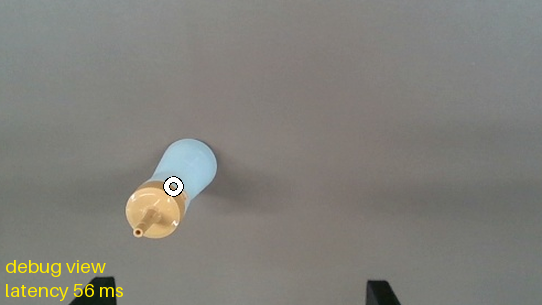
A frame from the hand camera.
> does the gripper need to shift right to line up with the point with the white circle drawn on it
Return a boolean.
false
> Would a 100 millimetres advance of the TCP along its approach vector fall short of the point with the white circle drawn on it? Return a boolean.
true
